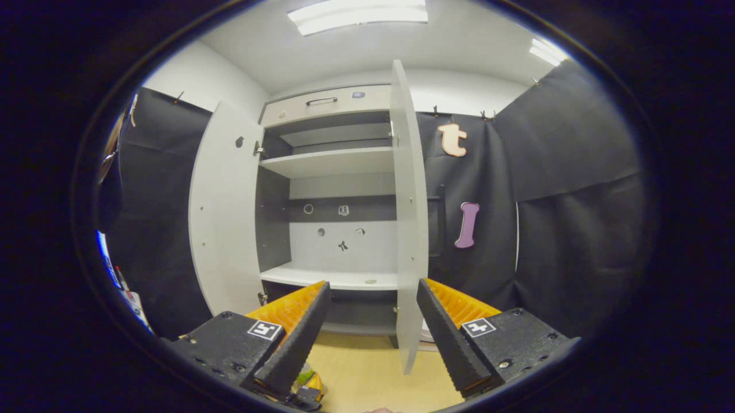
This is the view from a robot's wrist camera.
* **the surface at 485,295 depth from viewpoint (millimetres):** 908
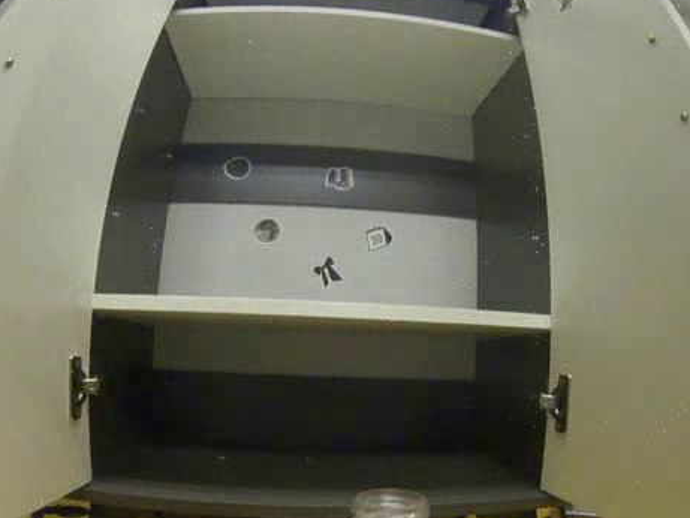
* **the surface at 481,349 depth from viewpoint (millimetres):** 624
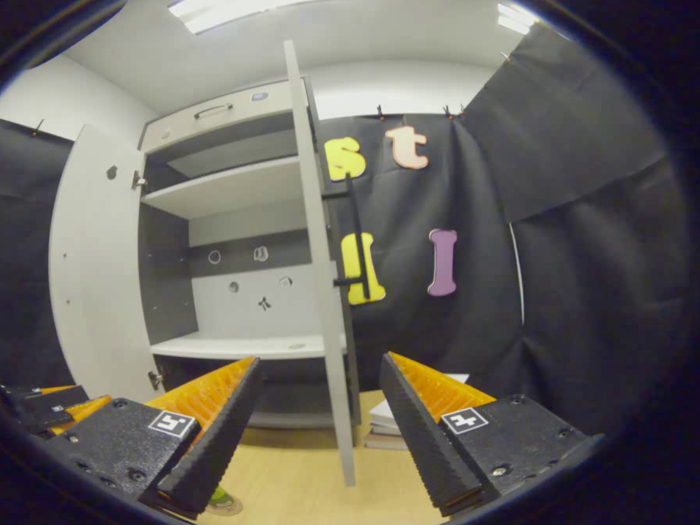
* **the surface at 471,130 depth from viewpoint (millimetres):** 1043
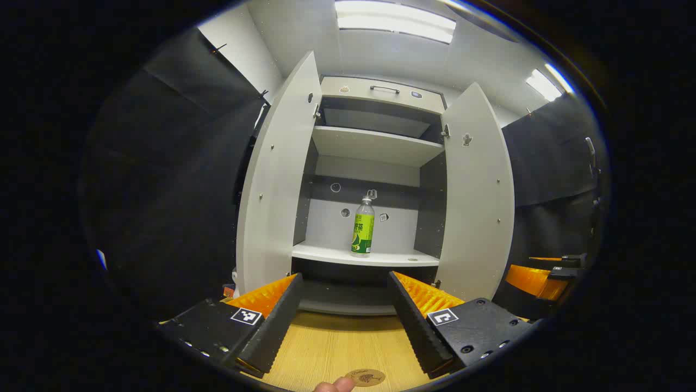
* **the surface at 410,117 depth from viewpoint (millimetres):** 590
